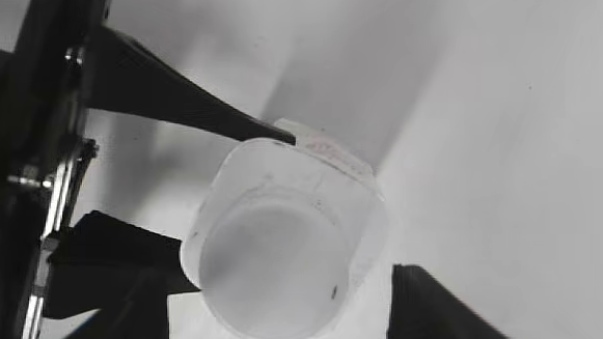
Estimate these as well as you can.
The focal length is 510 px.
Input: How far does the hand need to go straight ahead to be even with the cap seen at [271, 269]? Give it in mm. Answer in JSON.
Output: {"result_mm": 12}
